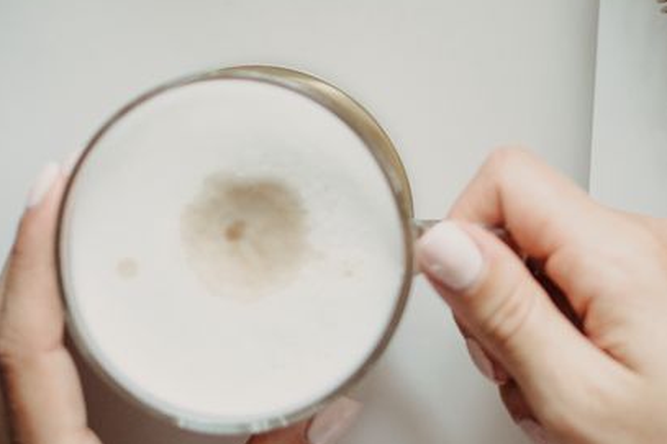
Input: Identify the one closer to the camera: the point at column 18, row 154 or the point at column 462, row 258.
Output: The point at column 462, row 258
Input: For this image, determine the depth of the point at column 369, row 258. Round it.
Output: 47 centimetres
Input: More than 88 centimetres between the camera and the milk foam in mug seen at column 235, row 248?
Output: No
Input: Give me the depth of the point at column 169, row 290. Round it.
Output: 48 centimetres
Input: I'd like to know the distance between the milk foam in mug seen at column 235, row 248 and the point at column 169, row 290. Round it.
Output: 2 centimetres
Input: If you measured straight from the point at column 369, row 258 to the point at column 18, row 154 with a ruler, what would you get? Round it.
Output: 14 centimetres
